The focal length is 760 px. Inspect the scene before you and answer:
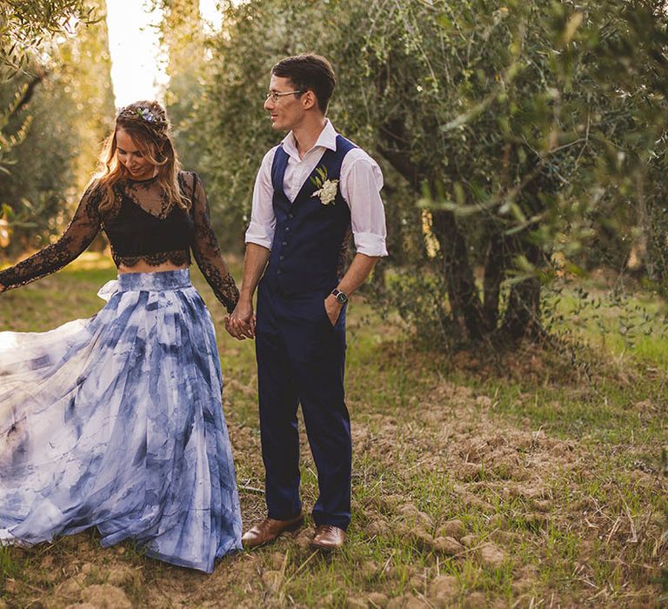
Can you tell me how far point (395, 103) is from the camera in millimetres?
7535

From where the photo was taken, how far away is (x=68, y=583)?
11.4 ft

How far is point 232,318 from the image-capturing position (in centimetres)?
411

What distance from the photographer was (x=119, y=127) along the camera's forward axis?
152 inches

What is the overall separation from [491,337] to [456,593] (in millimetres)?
4726

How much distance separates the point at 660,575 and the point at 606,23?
2821mm

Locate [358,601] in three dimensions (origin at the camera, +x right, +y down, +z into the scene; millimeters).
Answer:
(111, 1325, 3412)

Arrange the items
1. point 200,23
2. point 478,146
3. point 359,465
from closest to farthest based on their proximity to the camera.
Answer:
point 359,465 → point 478,146 → point 200,23

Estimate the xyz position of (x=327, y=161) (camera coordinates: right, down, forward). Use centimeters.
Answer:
(-3, -70, 373)

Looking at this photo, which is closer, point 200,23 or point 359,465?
point 359,465

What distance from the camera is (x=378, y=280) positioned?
8406 mm

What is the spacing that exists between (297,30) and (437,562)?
18.6 feet

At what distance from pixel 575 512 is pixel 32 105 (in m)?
14.3

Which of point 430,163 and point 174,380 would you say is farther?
point 430,163

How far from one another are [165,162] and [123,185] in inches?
9.9

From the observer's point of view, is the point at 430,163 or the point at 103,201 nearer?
the point at 103,201

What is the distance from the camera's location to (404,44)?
6.59m

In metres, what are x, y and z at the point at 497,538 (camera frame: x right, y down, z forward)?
(0.85, 1.22, 4.00)

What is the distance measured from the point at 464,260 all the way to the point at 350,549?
4.53 metres

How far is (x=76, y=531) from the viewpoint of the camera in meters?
3.77

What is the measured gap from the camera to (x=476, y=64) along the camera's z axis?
22.2 ft

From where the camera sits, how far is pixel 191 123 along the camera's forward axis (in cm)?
1049

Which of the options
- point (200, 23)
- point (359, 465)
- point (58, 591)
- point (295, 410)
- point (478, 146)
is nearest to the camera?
point (58, 591)
